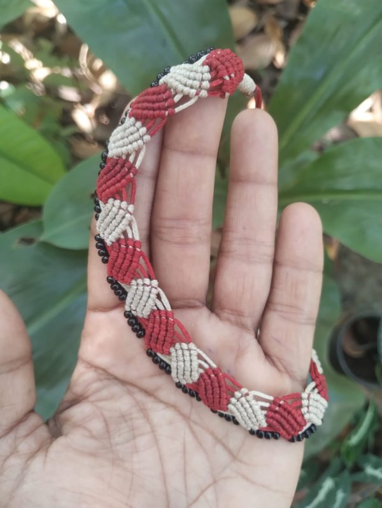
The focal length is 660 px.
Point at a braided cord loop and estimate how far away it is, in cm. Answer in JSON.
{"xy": [142, 275], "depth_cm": 23.3}
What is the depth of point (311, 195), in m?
0.286
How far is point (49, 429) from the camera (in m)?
0.226
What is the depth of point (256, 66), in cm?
34.6
